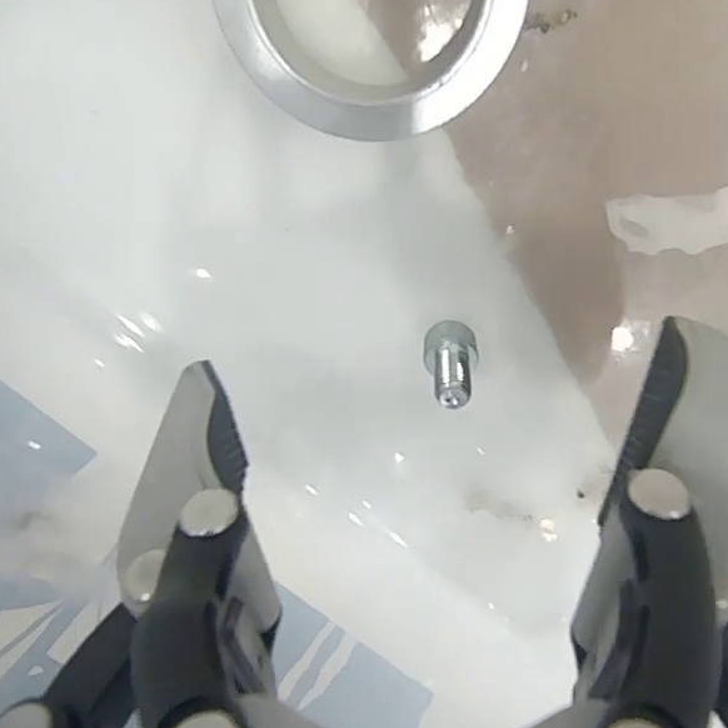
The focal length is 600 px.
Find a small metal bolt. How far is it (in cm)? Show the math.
Position in the image: (448, 343)
Opposite edges: (450, 320), (450, 409)
Size in the image = 409 - 320 = 89 px
Actual size ≈ 2.1 cm
Depth = focal length · actual size / size in the image = 600 · 2.1 / 89 = 14.2 cm
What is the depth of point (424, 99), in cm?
10.3
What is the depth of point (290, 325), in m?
0.141
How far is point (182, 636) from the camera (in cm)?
7.0
